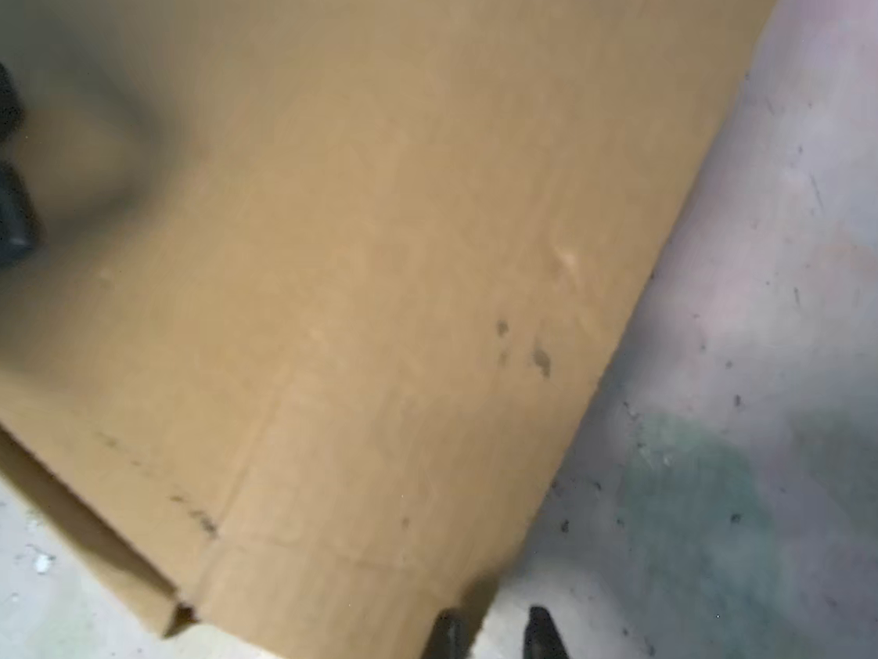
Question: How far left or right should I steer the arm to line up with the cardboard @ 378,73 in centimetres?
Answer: left: 2.0

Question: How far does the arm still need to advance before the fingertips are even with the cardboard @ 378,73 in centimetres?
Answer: 5.3

